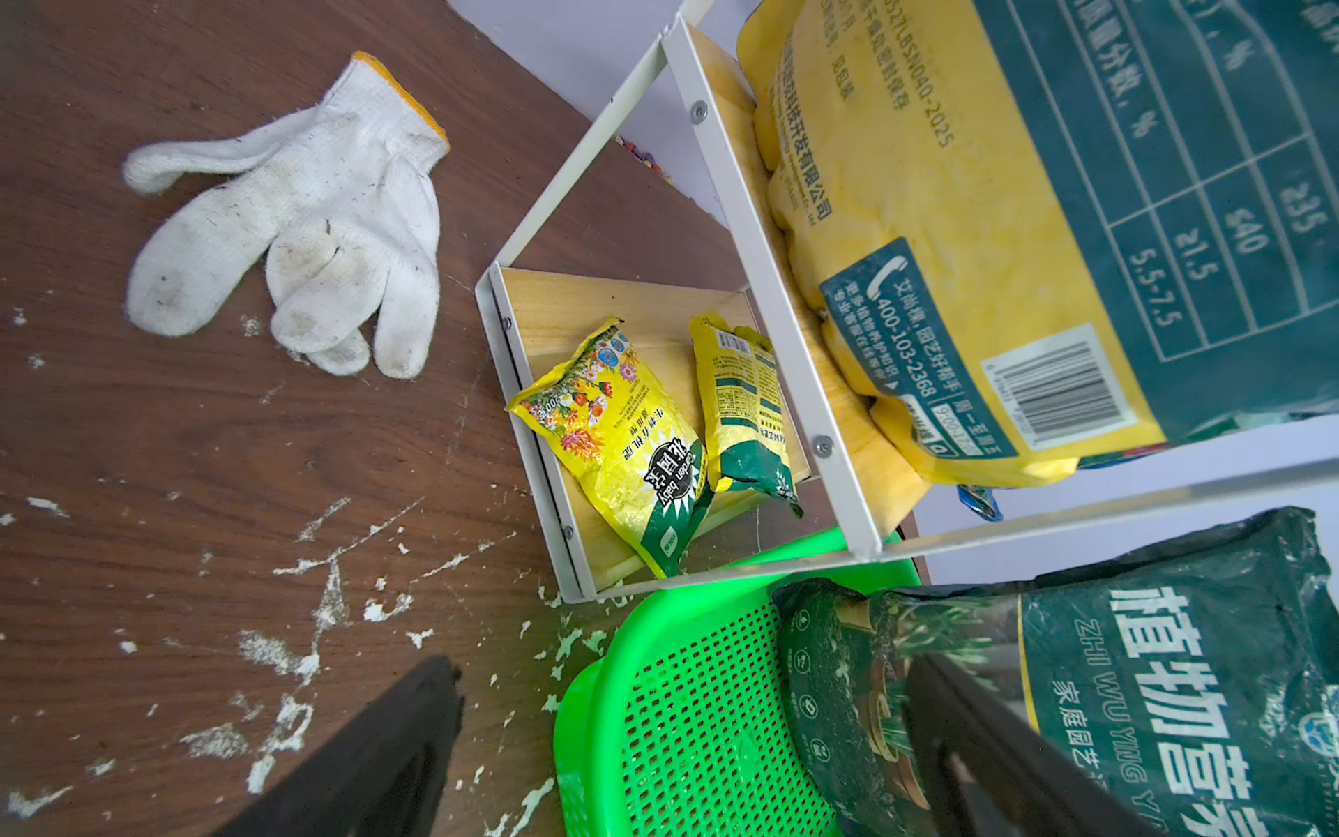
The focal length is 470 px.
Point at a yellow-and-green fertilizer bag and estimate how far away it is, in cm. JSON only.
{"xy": [602, 411], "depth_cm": 28.2}
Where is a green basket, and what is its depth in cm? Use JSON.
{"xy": [676, 757], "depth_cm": 30.2}
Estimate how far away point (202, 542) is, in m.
0.19
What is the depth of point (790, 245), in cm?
17.4
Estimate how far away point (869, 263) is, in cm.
14.4
